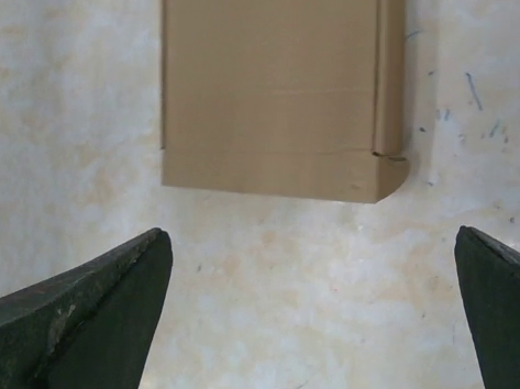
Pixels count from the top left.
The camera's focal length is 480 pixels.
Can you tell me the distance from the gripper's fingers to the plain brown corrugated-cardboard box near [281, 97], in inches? 7.2 inches.
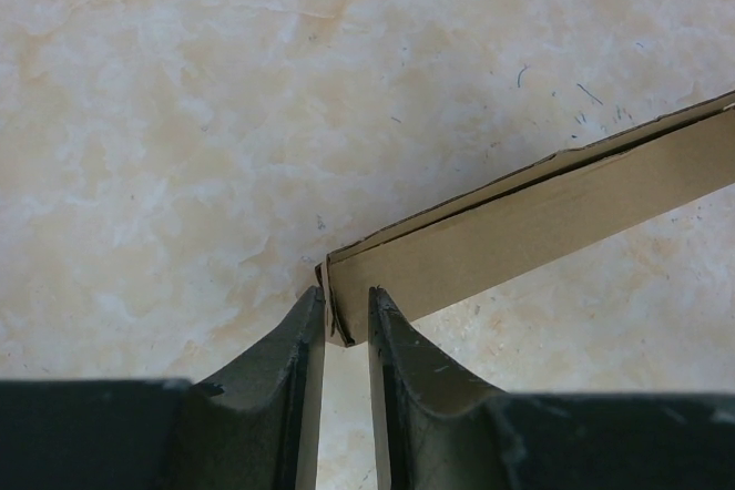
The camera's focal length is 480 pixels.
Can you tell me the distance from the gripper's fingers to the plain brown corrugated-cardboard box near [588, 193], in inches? 4.3 inches.
